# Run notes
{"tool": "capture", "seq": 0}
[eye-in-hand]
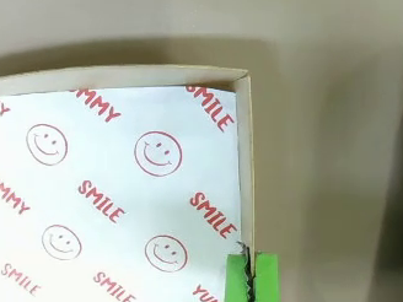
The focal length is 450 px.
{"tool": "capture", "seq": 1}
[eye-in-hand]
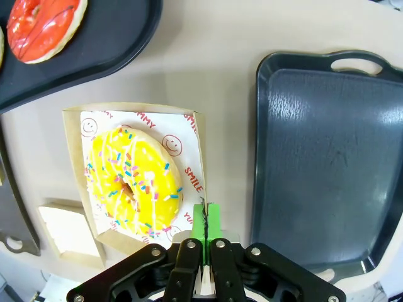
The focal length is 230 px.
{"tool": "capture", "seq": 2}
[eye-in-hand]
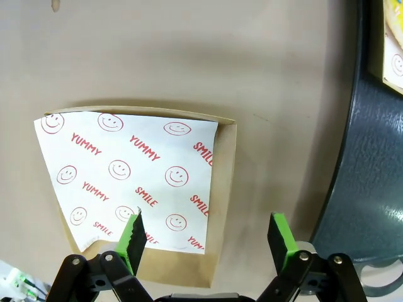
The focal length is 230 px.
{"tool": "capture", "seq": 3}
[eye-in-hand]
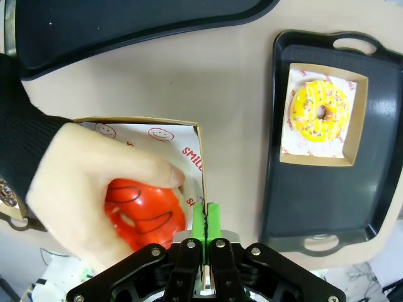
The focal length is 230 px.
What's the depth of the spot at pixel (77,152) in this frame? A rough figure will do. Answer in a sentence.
The spot at pixel (77,152) is at a depth of 13 cm.
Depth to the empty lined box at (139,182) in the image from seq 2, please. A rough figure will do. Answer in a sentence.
Along the camera's viewing axis, the empty lined box at (139,182) in the image from seq 2 is 16 cm out.
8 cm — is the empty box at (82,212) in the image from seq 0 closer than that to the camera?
no
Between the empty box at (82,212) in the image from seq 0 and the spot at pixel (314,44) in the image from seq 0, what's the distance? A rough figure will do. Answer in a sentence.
The empty box at (82,212) in the image from seq 0 and the spot at pixel (314,44) in the image from seq 0 are 10 cm apart.
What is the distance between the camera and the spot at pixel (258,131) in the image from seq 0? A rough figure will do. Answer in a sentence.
From where the picture was taken, the spot at pixel (258,131) in the image from seq 0 is about 15 cm away.
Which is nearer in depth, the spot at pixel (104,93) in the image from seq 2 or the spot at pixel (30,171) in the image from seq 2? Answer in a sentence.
Between the spot at pixel (104,93) in the image from seq 2 and the spot at pixel (30,171) in the image from seq 2, the one that comes first in depth is the spot at pixel (104,93) in the image from seq 2.
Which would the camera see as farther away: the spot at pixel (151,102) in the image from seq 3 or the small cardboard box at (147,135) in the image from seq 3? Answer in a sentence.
For the spot at pixel (151,102) in the image from seq 3 versus the small cardboard box at (147,135) in the image from seq 3, the deeper object is the spot at pixel (151,102) in the image from seq 3.
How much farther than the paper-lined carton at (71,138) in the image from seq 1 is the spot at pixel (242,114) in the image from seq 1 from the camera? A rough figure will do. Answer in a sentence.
The spot at pixel (242,114) in the image from seq 1 is farther from the camera than the paper-lined carton at (71,138) in the image from seq 1 by 12 cm.
